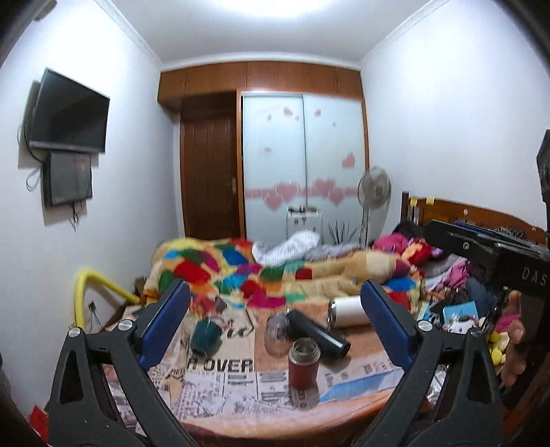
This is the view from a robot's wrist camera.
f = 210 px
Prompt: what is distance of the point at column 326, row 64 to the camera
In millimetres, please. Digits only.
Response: 2058

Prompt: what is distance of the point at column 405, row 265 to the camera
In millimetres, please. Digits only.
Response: 883

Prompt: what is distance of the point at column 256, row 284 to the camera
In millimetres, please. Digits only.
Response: 912

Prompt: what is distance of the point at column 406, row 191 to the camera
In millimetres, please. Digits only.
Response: 1658

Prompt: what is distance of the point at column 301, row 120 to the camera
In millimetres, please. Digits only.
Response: 2224

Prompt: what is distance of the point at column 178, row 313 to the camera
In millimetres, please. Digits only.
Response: 93

